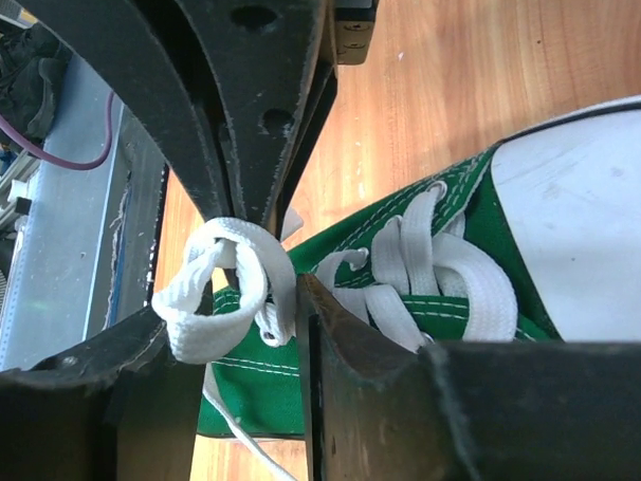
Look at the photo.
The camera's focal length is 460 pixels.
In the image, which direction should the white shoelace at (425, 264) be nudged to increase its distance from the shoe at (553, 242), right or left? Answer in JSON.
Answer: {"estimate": "left"}
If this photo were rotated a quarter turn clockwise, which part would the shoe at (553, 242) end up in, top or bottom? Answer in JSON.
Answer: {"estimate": "bottom"}
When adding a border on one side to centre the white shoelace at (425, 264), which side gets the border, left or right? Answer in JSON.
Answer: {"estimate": "right"}
